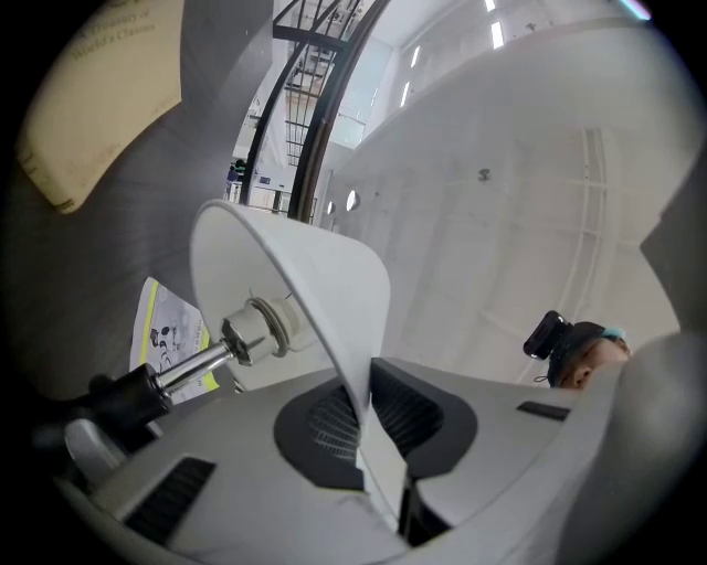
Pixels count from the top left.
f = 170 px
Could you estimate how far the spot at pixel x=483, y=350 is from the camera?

The estimated depth of the spot at pixel x=483, y=350 from the camera is 1.85 metres.

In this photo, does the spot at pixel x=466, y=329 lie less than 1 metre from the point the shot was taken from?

No

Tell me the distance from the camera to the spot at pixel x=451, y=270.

From the viewpoint of this photo, the spot at pixel x=451, y=270 is 2.30 metres away.

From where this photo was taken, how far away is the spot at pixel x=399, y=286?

The z-distance from the camera to the spot at pixel x=399, y=286 is 3.14 metres.

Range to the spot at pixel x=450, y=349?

The distance between the camera and the spot at pixel x=450, y=349 comes out to 2.25 metres.

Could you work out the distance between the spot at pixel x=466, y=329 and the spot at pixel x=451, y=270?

The vector from the spot at pixel x=466, y=329 to the spot at pixel x=451, y=270 has a length of 0.88 metres.

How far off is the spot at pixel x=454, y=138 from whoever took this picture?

The camera sees the spot at pixel x=454, y=138 at a depth of 2.00 metres.

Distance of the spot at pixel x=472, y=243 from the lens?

The camera sees the spot at pixel x=472, y=243 at a depth of 2.03 metres.

